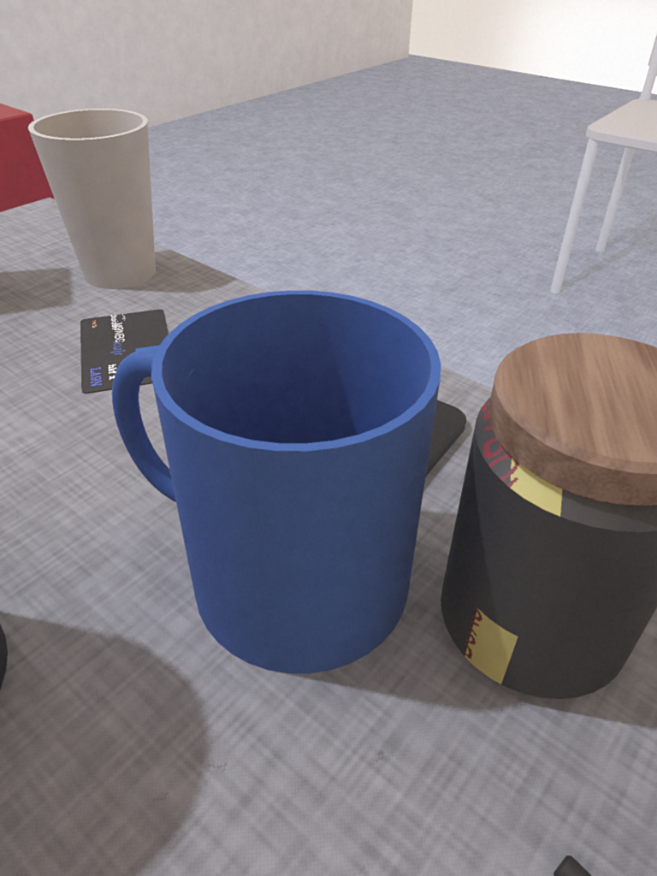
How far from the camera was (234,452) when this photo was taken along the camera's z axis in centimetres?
17.1

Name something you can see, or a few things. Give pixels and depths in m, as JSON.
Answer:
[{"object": "cup", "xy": [102, 191], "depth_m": 0.413}, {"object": "mug", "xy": [291, 511], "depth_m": 0.182}]

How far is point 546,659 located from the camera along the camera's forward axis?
0.21 m

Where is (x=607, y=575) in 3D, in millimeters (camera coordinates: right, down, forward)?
(78, 38, 181)

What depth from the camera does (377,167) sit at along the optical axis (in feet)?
9.25

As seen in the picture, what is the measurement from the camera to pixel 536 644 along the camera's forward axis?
20.7cm

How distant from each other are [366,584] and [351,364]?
8.3cm

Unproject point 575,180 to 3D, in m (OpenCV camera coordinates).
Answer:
(1.033, -1.076, 2.714)

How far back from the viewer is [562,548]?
0.587 ft

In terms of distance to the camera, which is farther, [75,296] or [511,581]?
[75,296]

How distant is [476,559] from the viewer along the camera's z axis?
0.21m

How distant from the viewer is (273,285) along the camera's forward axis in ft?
6.43

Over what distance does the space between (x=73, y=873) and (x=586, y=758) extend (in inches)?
6.41

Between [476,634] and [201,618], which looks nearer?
[476,634]

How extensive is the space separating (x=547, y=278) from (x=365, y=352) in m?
1.96

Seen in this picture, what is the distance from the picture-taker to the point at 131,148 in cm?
40.7

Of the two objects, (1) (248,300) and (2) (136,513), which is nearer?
(1) (248,300)

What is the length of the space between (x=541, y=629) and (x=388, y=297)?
1778mm
